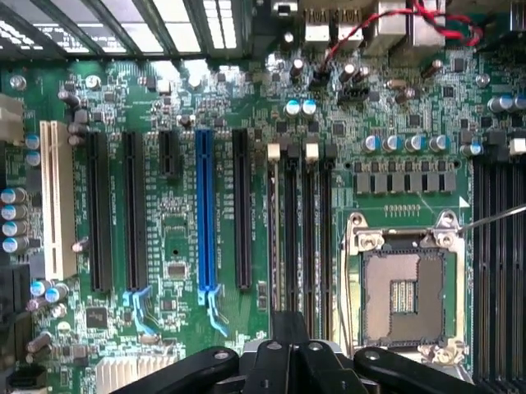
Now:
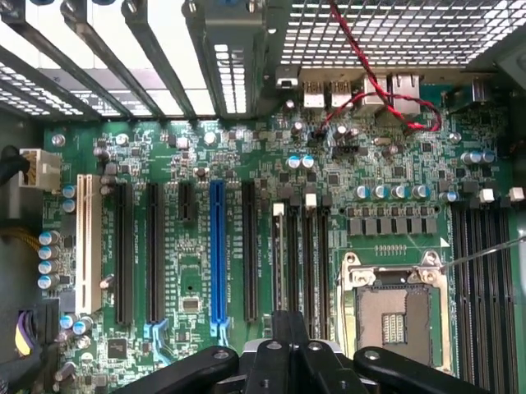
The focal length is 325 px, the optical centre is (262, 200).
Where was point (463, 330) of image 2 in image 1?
[481, 298]
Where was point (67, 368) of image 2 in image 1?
[42, 338]
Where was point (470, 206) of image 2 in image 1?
[497, 159]
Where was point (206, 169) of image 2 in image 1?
[192, 117]
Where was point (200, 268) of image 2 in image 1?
[186, 230]
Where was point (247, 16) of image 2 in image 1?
out of view
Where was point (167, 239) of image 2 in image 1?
[148, 197]
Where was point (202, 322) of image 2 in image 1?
[190, 289]
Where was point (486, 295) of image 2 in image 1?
[509, 260]
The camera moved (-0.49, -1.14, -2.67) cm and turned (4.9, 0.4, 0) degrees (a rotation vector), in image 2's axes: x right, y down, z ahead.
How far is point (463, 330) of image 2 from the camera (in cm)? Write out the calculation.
In image 1: (481, 298)
Lens distortion: small
Corrected for the turn = (481, 298) rotated by (-4.9, -0.4, 0) degrees = (484, 329)
Shift in x = 484 - 463 = 21 px
Pixels from centre = 484 - 262 = 222 px
Depth = (focal length · move right - pixels from centre · move ahead) / shift = (325 · (-0.49) - 222 · (-2.67)) / 21 = (-159.25 - (-592.74)) / 21 = 433.49 / 21 = 20.6 cm
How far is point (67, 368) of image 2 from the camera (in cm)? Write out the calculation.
In image 1: (42, 338)
Lens distortion: small
Corrected for the turn = (42, 338) rotated by (-4.9, -0.4, 0) degrees = (29, 373)
Shift in x = 29 - 67 = -38 px
Pixels from centre = 29 - 262 = -233 px
Depth = (focal length · move right - pixels from centre · move ahead) / shift = (325 · (-0.49) - (-233) · (-2.67)) / (-38) = (-159.25 - 622.11) / (-38) = -781.36 / (-38) = 20.6 cm
